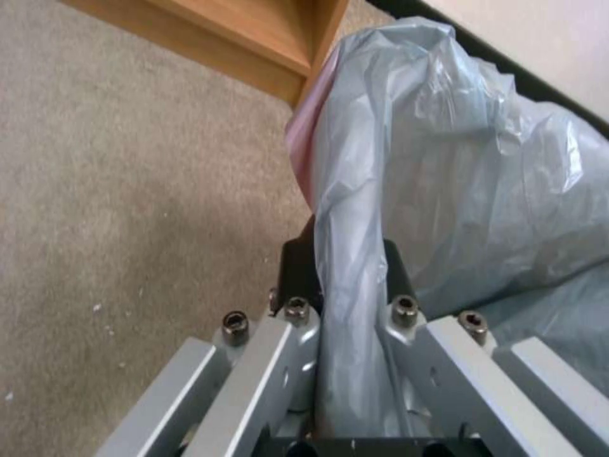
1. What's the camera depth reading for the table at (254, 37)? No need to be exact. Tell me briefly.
About 16 inches.
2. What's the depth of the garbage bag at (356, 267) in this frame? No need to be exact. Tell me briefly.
4 inches, roughly.
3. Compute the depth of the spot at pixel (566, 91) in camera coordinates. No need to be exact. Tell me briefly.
I'd estimate 34 inches.
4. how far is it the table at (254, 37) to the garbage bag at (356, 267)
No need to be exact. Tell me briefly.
Close to 15 inches.
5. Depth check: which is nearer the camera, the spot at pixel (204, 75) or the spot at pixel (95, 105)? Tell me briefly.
The spot at pixel (95, 105) is in front.
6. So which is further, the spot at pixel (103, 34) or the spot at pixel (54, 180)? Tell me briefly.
The spot at pixel (103, 34) lies farther out.
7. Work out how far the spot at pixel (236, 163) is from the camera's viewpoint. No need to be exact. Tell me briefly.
That's 16 inches.
